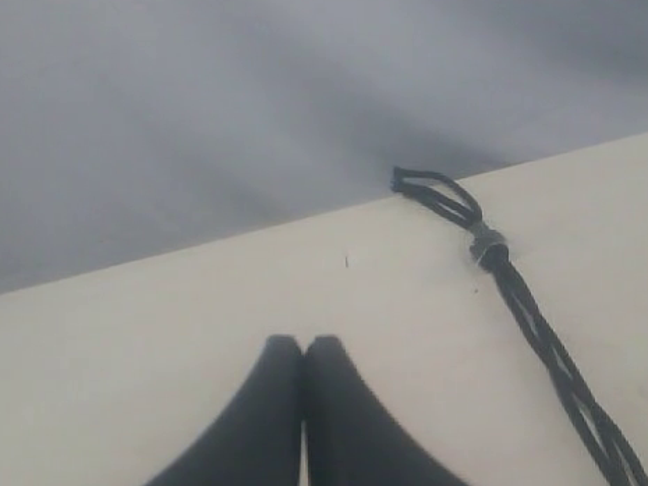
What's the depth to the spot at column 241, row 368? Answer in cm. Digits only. 53
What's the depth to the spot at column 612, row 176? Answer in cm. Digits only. 68
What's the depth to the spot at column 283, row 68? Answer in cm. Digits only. 89
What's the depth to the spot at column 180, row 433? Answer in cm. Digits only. 49
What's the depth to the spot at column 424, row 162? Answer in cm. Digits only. 104
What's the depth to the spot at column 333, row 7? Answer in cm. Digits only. 86
